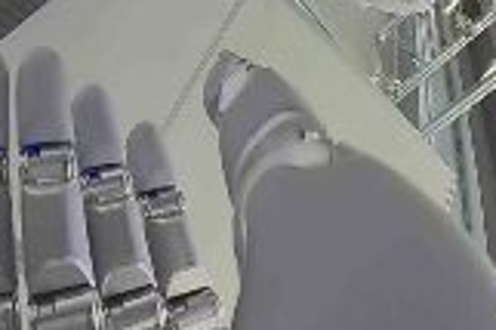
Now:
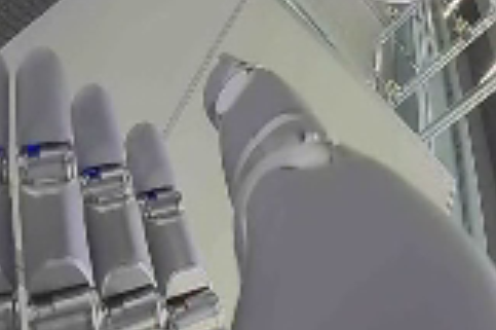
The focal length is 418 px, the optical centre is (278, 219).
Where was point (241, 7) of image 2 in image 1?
[242, 2]
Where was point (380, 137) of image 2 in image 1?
[381, 134]
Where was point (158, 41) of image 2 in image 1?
[160, 34]
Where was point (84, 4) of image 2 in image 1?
out of view
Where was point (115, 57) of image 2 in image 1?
[117, 49]
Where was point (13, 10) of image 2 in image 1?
[16, 0]
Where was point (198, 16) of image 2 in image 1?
[200, 9]
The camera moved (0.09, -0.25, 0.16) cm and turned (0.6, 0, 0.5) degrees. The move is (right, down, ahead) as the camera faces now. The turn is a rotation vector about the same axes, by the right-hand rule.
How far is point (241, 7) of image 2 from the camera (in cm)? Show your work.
Same point in image 1: (242, 2)
Lens distortion: too large to triangulate
Estimated depth ≈ 132.3 cm
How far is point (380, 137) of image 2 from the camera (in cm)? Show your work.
Same point in image 1: (381, 134)
Lens distortion: too large to triangulate
Estimated depth ≈ 154.3 cm
